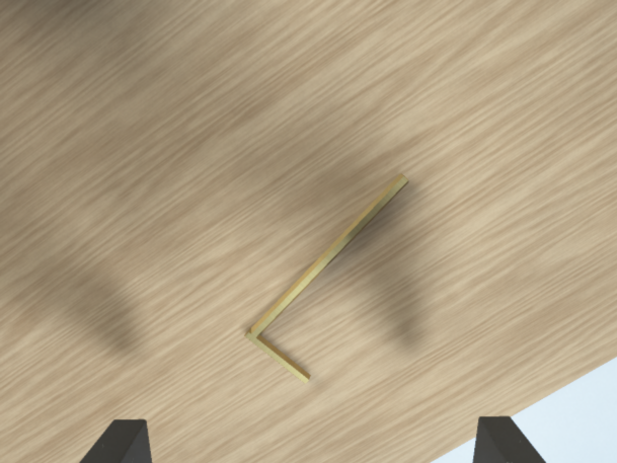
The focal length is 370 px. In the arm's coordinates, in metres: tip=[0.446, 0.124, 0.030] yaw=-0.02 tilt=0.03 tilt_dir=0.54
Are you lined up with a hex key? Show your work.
Hex key: at (313, 274)
Going straight down, the gripper lands at: (312, 371)
Error right in the image ~ 0.000 m
Error up in the image ~ 0.043 m
Image right, in the arm's axes = (cos(yaw), sin(yaw)) = (cos(-0.02), sin(-0.02)) = (1.000, -0.020)
Image up, in the arm's axes = (-sin(yaw), cos(yaw)) = (0.020, 1.000)
Move = error right * image right + error up * image up = 0.000 * (1.000, -0.020) + 0.043 * (0.020, 1.000) = (0.001, 0.043) m
New position = tip + move = (0.446, 0.124) + (0.001, 0.043) = (0.447, 0.167) m
Length of the move = sqrt(0.001**2 + 0.043**2) = 0.043 m
Lined up (within 0.02 m)? 0.043 >= 0.02, so no
